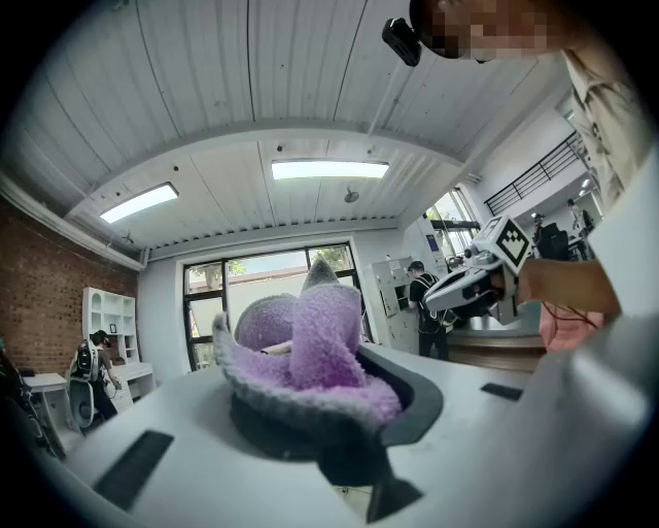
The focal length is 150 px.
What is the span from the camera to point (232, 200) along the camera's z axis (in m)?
1.853

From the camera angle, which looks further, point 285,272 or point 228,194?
point 285,272

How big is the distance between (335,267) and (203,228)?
260.1 cm

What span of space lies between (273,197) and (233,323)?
2.339 meters

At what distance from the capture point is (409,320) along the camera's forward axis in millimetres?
2375

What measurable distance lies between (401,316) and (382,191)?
2110 millimetres

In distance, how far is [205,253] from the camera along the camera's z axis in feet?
8.107

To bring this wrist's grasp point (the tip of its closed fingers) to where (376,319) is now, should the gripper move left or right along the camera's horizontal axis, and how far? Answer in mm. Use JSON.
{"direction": "right", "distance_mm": 787}

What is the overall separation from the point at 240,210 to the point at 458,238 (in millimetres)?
6111

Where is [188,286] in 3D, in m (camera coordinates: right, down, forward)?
(-2.937, 0.428, 2.525)

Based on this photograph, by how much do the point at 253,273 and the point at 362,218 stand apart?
251.7 centimetres

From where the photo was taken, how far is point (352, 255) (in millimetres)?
3273

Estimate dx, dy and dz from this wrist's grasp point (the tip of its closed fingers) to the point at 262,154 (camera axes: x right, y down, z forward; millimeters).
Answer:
(-740, -1230, 1244)

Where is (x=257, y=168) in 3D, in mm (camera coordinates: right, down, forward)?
(-842, -1112, 1515)

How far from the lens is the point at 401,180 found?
2.201 metres

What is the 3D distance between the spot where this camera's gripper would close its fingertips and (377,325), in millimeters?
2807

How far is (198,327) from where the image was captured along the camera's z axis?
2378mm

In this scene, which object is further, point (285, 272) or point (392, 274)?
point (285, 272)

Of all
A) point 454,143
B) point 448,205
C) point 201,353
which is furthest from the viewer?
point 448,205

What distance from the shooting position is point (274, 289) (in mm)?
2874

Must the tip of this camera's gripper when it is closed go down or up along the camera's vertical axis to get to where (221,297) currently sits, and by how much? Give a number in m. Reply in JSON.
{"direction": "down", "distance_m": 0.558}

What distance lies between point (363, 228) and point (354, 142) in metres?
1.854

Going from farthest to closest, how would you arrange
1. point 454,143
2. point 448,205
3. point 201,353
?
point 448,205 > point 201,353 > point 454,143

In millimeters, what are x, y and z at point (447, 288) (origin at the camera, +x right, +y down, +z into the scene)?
(183, 36, 211)

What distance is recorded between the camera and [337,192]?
2250 millimetres

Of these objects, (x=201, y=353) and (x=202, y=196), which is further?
(x=201, y=353)

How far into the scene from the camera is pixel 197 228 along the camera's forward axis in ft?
7.007
